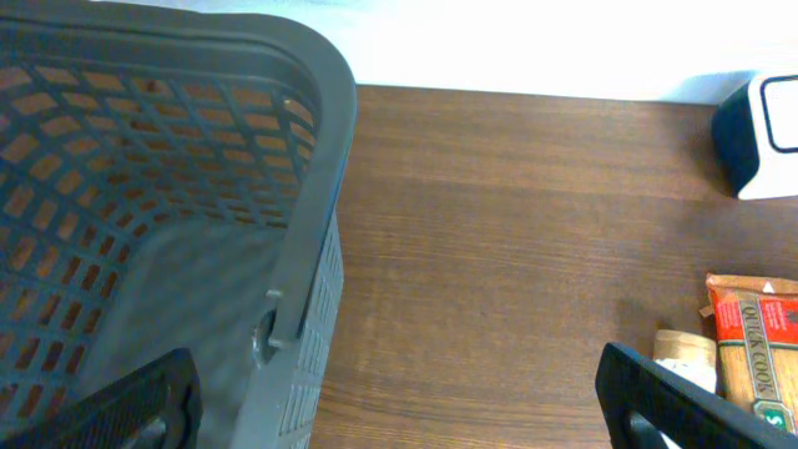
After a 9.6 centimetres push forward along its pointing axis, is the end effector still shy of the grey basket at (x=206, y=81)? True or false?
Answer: true
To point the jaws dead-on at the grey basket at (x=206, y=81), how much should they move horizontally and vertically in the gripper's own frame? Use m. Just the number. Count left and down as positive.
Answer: 0.122, -0.042
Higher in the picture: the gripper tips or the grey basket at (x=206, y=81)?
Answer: the grey basket at (x=206, y=81)
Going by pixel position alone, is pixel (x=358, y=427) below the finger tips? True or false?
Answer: true
